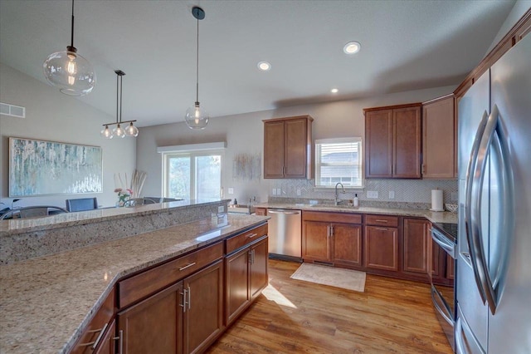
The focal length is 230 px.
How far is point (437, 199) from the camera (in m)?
3.312
